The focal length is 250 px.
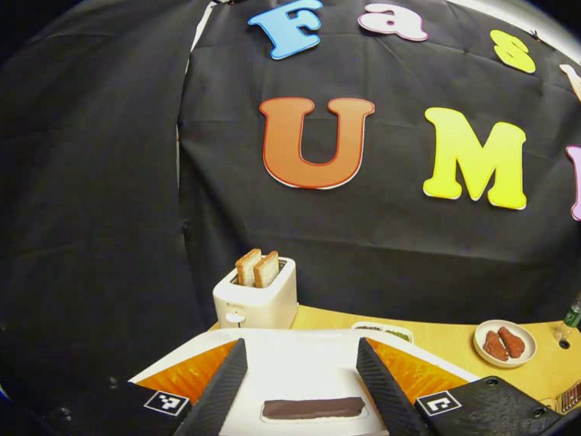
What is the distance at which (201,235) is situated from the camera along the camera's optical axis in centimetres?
72.5

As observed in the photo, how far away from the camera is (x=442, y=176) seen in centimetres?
52.7

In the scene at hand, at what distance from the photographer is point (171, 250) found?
667mm

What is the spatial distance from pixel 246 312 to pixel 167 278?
16.45 inches

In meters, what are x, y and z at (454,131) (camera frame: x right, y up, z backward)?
(0.411, 0.265, -0.492)

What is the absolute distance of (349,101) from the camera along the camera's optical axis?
1.827 ft

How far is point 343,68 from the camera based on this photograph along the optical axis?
0.538 meters

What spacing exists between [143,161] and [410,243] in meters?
0.750

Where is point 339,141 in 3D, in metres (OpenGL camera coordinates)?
(0.119, 0.219, -0.583)

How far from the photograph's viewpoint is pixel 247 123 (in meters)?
0.631

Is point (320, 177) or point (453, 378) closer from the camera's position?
point (453, 378)

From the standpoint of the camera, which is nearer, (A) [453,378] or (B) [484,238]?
(A) [453,378]

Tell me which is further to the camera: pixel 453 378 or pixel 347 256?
pixel 347 256

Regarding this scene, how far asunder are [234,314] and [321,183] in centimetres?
40.7

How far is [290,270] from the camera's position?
1.600 feet

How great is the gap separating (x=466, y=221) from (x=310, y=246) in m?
0.430

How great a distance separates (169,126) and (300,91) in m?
0.381

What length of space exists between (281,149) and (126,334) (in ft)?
2.480

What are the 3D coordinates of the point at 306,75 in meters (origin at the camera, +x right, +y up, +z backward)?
(0.033, 0.446, -0.569)

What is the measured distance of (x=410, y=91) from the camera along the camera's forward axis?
1.656 feet

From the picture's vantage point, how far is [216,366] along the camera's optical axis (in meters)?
0.103
